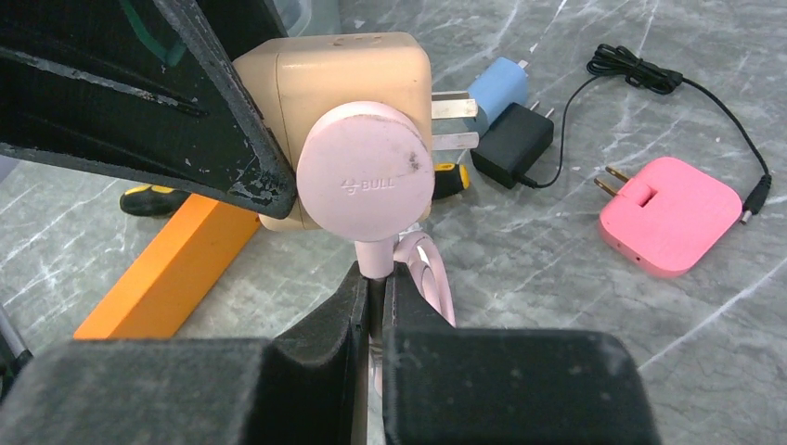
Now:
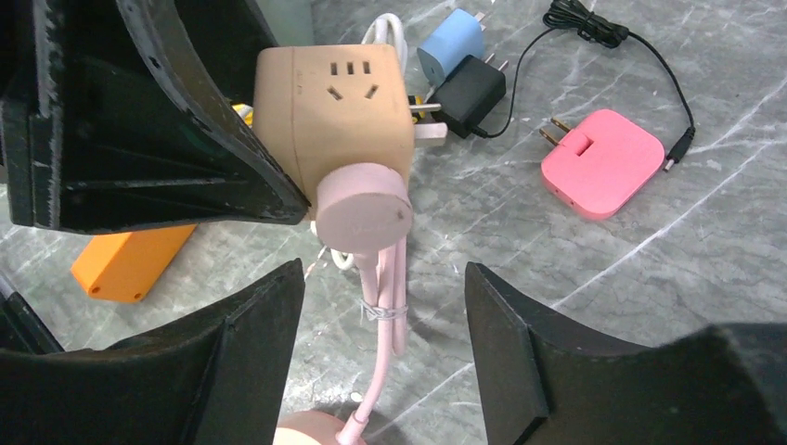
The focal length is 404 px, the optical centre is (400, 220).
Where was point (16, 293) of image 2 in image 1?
[26, 351]
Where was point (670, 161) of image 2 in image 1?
[747, 212]
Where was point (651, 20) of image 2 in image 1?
[704, 66]
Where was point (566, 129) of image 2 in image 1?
[624, 178]
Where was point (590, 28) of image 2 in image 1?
[640, 74]
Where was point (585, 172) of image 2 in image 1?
[650, 224]
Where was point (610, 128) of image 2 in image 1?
[674, 177]
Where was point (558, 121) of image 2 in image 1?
[613, 170]
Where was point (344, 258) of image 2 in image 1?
hidden
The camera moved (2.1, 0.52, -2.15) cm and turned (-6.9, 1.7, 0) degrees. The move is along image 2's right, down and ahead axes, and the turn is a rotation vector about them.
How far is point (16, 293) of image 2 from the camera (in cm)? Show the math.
Match in image 1: (26, 351)
Lens distortion: small
Without the rotation = (26, 351) rotated by (6.9, -1.7, 0) degrees = (15, 302)
Disparity in y = 302 - 293 = 9 px, too small to triangulate
Estimated depth: about 38.8 cm
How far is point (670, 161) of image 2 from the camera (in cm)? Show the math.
Match in image 1: (747, 212)
Lens distortion: small
Without the rotation = (747, 212) rotated by (6.9, -1.7, 0) degrees = (730, 164)
Disparity in x = 730 - 670 = 60 px
Pixels from centre = 730 - 400 = 330 px
Depth = (focal length * move right - pixels from centre * move ahead) / disparity = (404 * 2.1 - 330 * (-2.15)) / 60 = (848.4 - (-709.5)) / 60 = 1557.9 / 60 = 26.0 cm
